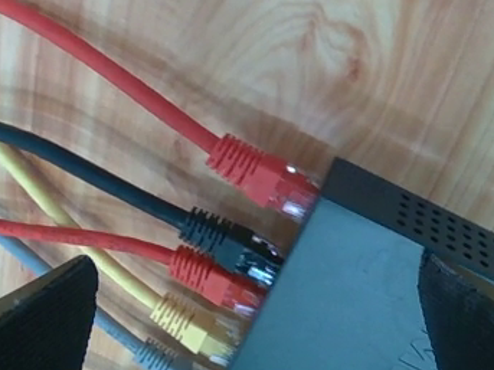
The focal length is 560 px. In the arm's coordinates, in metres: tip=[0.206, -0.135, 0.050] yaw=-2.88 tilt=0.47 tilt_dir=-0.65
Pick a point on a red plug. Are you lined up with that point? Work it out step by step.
Red plug: pixel (271, 182)
Spot straight below the gripper: (295, 202)
Offset right in the picture ~ -0.003 m
Offset up in the picture ~ 0.015 m
Picture right, in the arm's axes = (cos(yaw), sin(yaw)) = (cos(-2.88), sin(-2.88)) = (-0.966, -0.259)
Picture up, in the arm's axes = (-sin(yaw), cos(yaw)) = (0.259, -0.966)
Move = offset right * picture right + offset up * picture up = -0.003 * (-0.966, -0.259) + 0.015 * (0.259, -0.966) = (0.007, -0.014) m
Goal = tip + move = (0.206, -0.135) + (0.007, -0.014) = (0.213, -0.149) m
Distance to move = sqrt(0.007**2 + (-0.014)**2) = 0.016 m
Lined up (within 0.02 m)? 0.016 < 0.02, so yes
